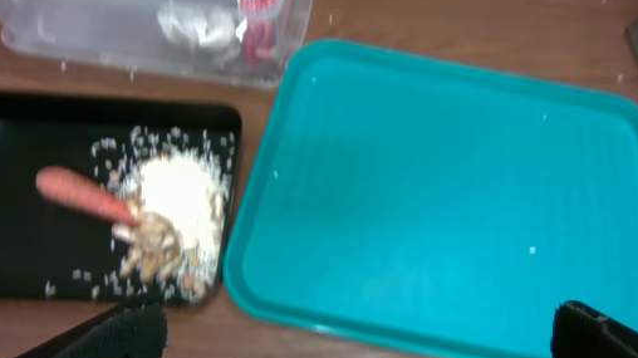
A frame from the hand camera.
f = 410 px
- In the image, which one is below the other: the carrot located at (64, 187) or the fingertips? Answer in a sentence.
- In the image, the fingertips are below the carrot located at (64, 187).
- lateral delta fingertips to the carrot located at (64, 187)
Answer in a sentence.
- The lateral move that lines the hand up with the carrot located at (64, 187) is 10.1 inches to the left.
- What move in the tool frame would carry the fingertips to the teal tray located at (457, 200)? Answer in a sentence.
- It's 3.8 inches to the right, 5.1 inches down and 10.9 inches forward in the gripper's frame.
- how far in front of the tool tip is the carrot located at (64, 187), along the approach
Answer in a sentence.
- The approach depth from the fingertips to the carrot located at (64, 187) is about 9.3 inches.
